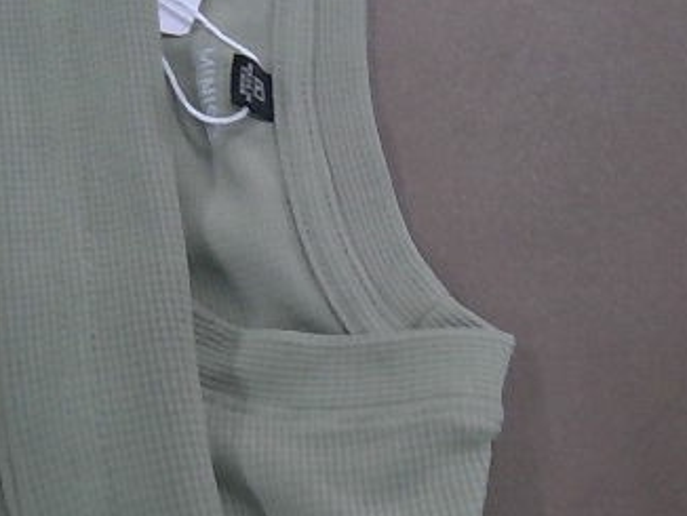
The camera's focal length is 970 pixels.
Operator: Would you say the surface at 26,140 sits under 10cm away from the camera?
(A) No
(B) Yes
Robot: (A)
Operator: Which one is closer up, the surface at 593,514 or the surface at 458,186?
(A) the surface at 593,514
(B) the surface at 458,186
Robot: (A)
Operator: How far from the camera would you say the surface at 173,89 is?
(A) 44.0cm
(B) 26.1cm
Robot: (B)
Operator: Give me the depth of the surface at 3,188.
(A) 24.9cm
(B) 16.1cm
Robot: (A)
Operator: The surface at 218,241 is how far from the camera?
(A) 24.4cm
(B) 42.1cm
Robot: (A)
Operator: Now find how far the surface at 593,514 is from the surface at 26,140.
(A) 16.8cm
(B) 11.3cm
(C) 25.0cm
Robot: (A)
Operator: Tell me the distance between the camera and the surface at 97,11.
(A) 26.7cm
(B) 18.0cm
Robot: (A)
